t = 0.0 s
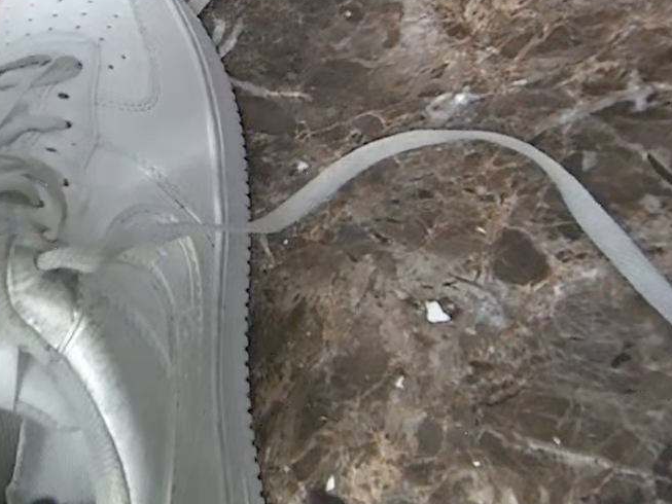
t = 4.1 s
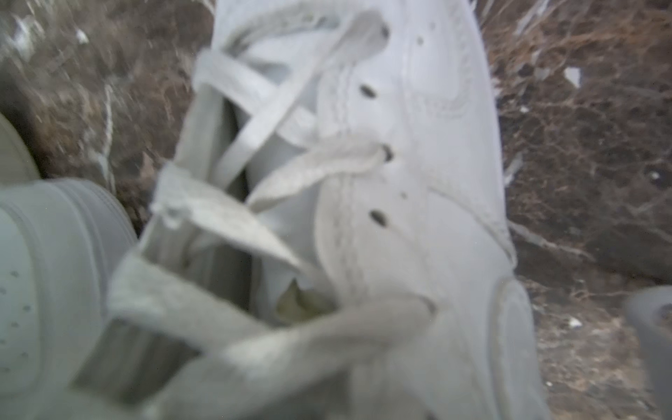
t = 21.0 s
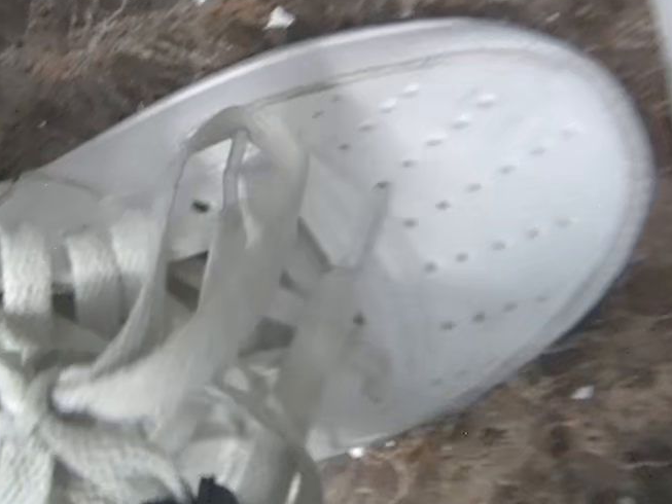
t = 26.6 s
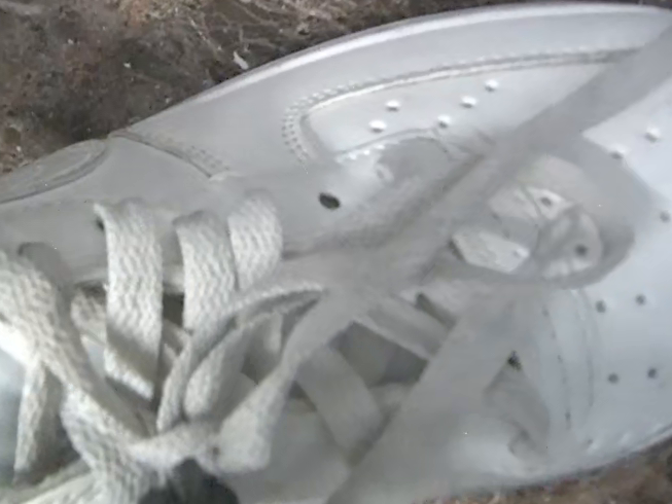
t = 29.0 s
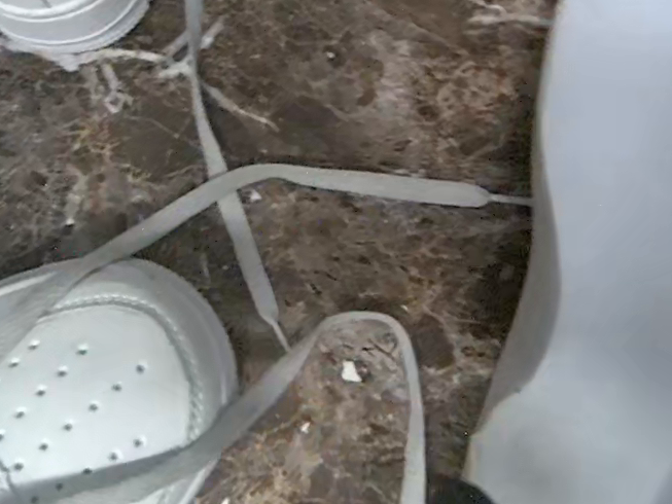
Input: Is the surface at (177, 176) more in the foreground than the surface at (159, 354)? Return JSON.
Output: {"answer": false}
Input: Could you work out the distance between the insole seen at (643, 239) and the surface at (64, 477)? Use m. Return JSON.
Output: {"answer_m": 0.193}
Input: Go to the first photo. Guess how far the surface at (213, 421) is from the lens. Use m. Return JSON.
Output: {"answer_m": 0.213}
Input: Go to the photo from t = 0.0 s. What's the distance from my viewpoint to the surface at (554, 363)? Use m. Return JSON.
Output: {"answer_m": 0.236}
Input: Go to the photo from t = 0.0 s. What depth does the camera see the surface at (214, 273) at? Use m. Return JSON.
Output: {"answer_m": 0.228}
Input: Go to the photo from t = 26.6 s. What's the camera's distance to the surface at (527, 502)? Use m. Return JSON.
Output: {"answer_m": 0.201}
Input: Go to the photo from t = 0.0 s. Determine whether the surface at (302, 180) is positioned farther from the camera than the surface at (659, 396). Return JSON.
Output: {"answer": true}
